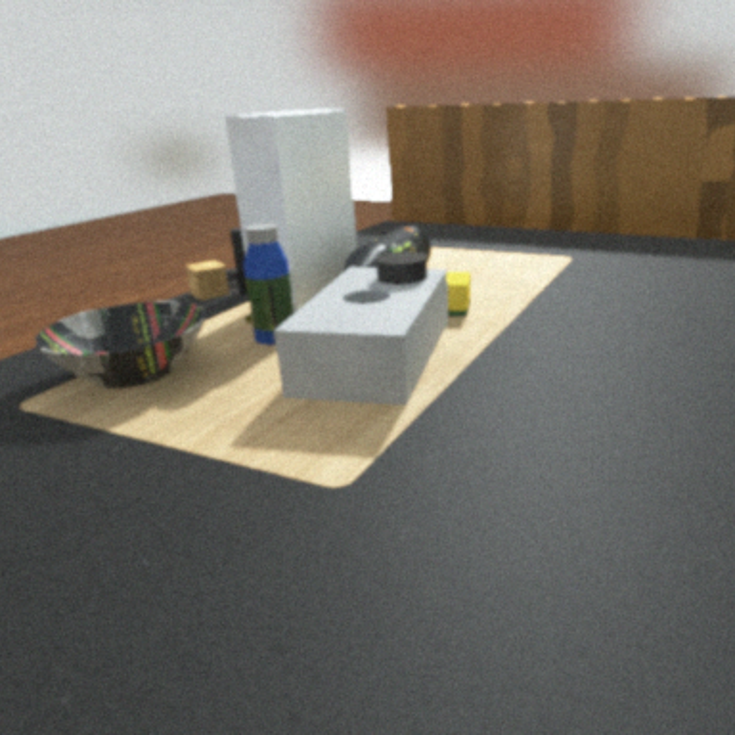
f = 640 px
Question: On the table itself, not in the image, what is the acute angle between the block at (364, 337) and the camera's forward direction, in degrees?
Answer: 18 degrees

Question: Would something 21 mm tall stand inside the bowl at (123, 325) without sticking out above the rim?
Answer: yes

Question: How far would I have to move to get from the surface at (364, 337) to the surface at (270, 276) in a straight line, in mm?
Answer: 169 mm

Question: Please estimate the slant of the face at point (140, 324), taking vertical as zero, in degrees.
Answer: 37 degrees

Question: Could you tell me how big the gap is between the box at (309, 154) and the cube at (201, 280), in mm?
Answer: 71 mm

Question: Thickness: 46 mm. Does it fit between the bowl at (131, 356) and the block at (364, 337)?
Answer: yes

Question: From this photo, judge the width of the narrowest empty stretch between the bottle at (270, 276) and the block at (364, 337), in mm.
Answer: 42 mm

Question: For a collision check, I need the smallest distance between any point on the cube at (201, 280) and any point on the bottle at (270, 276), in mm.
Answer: 167 mm

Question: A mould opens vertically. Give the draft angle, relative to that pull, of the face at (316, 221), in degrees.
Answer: 0 degrees

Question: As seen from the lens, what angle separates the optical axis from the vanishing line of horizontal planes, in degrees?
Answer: 23 degrees

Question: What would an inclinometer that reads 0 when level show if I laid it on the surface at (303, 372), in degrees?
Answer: 90 degrees

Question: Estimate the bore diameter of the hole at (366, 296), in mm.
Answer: 43 mm

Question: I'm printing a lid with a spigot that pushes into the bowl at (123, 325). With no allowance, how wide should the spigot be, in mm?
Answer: 133 mm

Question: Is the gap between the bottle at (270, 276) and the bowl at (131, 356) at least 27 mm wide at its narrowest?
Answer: yes

